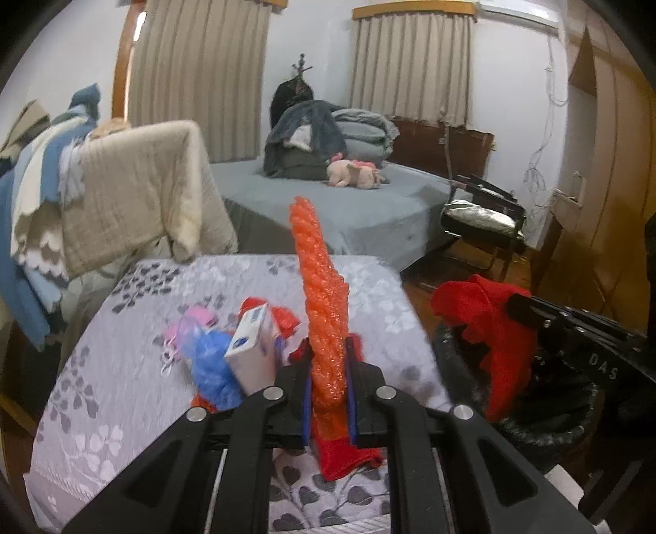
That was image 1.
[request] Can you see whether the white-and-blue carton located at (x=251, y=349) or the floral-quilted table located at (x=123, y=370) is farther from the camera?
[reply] floral-quilted table
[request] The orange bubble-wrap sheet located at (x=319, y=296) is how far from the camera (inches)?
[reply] 4.7
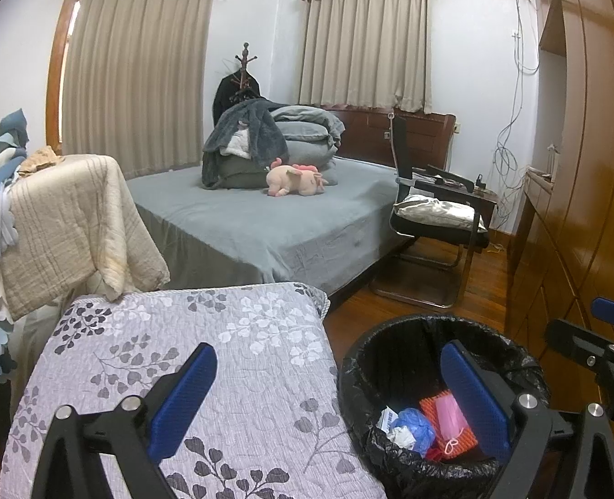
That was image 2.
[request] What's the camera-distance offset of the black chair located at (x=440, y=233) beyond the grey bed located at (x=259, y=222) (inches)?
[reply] 6.0
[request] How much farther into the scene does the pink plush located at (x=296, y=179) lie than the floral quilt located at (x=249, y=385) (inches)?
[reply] 40.0
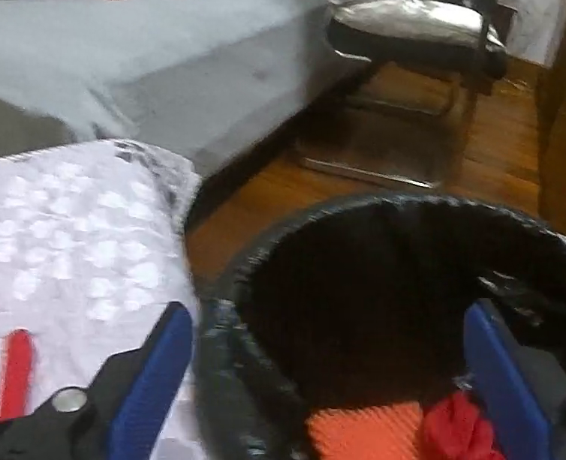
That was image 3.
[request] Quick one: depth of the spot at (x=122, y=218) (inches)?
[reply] 14.3
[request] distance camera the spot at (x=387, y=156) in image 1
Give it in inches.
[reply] 55.4
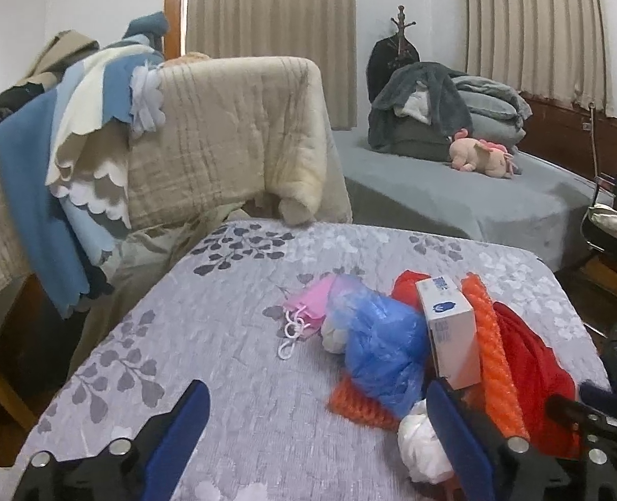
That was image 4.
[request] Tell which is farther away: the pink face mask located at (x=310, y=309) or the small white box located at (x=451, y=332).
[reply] pink face mask
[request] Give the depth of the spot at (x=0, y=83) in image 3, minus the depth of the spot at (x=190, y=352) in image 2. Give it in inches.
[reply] 10.8
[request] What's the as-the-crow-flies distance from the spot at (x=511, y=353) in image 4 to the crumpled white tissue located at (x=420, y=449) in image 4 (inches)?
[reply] 3.7
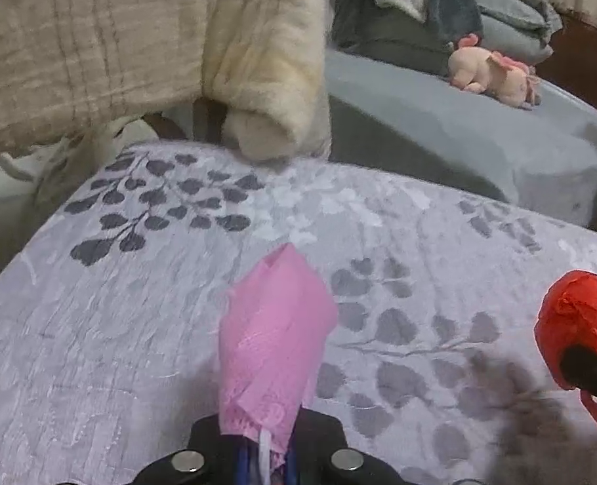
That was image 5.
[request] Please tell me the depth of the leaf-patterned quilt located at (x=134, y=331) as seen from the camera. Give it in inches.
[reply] 7.8
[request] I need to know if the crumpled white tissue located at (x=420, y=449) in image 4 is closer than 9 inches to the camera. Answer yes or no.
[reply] yes
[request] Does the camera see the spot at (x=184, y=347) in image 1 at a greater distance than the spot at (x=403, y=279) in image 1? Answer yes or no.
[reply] no
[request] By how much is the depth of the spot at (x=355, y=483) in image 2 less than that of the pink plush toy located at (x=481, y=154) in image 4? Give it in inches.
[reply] 36.2
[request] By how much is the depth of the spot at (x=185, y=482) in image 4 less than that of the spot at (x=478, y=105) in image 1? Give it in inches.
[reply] 58.6
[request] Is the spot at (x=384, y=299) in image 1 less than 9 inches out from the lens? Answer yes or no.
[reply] no
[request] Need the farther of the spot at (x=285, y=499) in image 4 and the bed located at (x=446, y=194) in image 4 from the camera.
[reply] bed located at (x=446, y=194) in image 4
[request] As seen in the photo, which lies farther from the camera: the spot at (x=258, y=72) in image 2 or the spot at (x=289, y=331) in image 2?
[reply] spot at (x=258, y=72) in image 2
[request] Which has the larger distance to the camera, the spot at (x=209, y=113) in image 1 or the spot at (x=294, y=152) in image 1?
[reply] spot at (x=209, y=113) in image 1
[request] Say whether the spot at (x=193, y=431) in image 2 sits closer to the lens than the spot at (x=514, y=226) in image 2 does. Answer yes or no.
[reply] yes
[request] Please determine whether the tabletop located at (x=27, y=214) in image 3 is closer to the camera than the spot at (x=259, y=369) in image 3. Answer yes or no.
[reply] no
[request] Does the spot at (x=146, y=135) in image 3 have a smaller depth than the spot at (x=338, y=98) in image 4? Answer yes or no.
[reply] yes
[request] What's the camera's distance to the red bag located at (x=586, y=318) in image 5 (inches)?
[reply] 6.0
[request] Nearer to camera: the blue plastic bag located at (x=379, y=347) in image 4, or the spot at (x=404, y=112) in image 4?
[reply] blue plastic bag located at (x=379, y=347) in image 4
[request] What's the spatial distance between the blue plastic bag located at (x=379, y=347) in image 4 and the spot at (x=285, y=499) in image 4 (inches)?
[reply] 4.8
